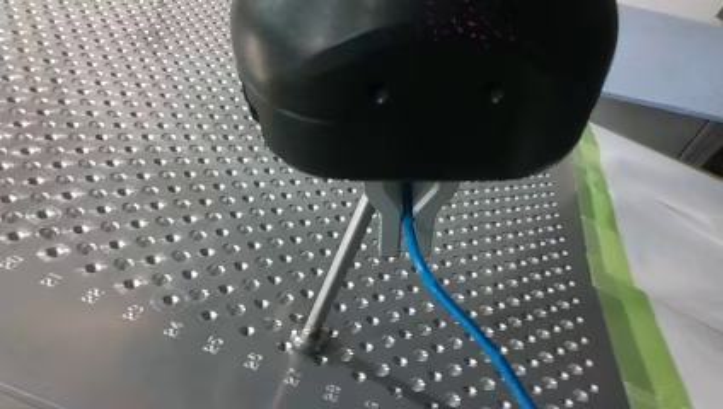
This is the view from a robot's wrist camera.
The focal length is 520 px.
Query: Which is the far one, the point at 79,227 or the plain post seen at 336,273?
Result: point at 79,227
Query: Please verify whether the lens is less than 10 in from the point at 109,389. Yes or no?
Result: Yes
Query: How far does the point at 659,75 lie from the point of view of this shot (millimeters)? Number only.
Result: 830
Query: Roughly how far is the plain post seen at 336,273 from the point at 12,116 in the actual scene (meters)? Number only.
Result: 0.237
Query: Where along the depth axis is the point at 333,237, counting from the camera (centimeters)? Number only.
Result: 33.7
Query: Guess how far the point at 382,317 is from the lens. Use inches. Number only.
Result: 11.7
